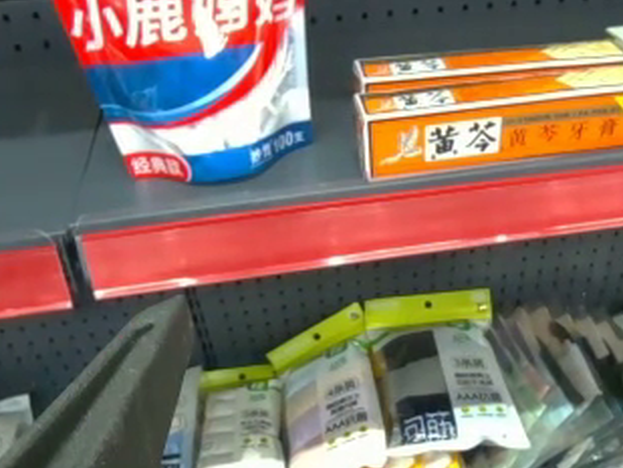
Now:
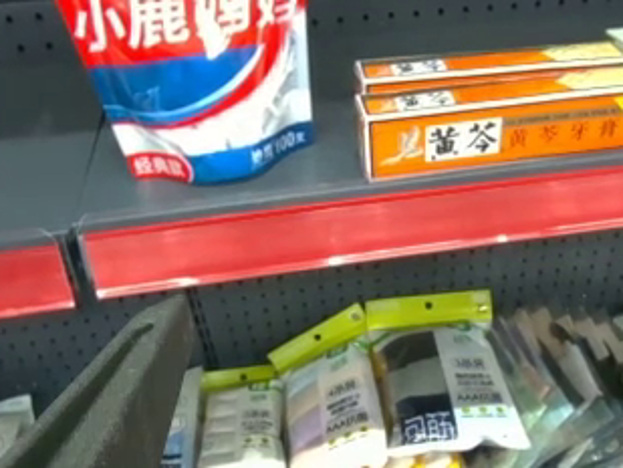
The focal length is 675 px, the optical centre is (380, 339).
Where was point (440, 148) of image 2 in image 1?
[439, 147]
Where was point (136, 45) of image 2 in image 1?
[133, 44]
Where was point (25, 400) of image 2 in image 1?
[23, 400]
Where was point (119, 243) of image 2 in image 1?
[118, 243]
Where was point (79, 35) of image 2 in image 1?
[76, 34]
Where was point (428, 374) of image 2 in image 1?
[427, 373]
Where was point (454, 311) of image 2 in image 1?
[454, 310]
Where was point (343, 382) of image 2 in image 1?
[342, 381]
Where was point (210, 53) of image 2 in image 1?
[208, 52]
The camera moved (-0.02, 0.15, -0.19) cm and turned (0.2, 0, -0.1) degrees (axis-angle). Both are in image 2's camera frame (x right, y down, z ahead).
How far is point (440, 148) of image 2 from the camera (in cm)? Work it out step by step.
Match in image 1: (439, 147)
Lens distortion: small
Without the rotation = (439, 147) rotated by (-0.2, 0, 0.1) degrees = (439, 150)
Shift in y = 150 − 148 = 2 px, too small to triangulate
Depth ≈ 42.3 cm
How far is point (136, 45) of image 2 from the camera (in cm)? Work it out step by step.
Match in image 1: (133, 44)
Lens distortion: small
Without the rotation = (133, 44) rotated by (-0.2, 0, 0.1) degrees = (134, 46)
Shift in x = 134 − 136 = -2 px, too small to triangulate
Depth ≈ 39.0 cm
